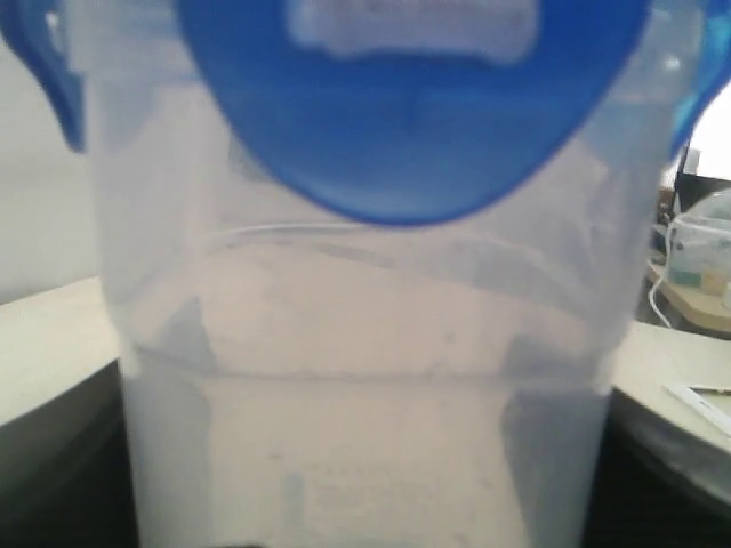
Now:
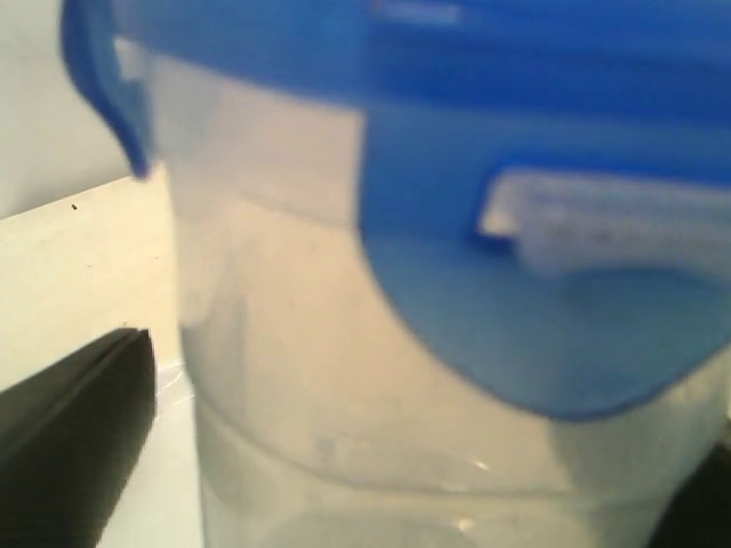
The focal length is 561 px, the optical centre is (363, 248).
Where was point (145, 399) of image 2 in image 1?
on the gripper
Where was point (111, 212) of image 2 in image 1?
out of view
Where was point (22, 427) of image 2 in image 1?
on the gripper
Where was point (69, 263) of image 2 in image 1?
out of view
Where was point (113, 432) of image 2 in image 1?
on the gripper
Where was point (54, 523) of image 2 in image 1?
on the gripper
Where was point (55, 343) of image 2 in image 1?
out of view
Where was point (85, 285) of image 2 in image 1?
out of view
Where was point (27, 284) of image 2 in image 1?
out of view
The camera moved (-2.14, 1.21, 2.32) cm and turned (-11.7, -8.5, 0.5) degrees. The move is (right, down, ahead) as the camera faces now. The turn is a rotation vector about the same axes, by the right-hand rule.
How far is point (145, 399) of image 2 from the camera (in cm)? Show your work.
Match in image 1: it moves with the camera, so can't triangulate
Depth by eye ≈ 11.5 cm
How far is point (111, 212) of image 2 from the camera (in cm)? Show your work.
Match in image 1: out of view, so can't triangulate
Depth by eye ≈ 42.3 cm
